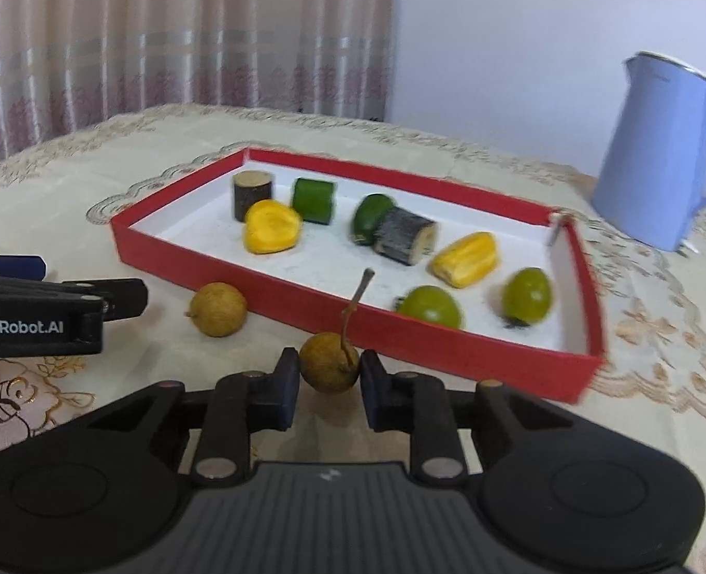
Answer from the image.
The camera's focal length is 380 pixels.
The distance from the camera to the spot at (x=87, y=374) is 0.164 m.
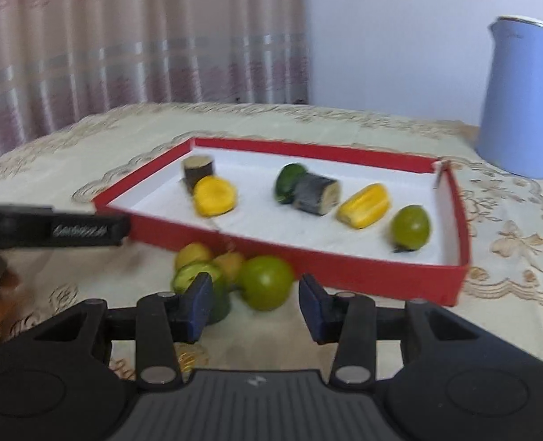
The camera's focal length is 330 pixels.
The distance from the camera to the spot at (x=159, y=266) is 0.254 m.
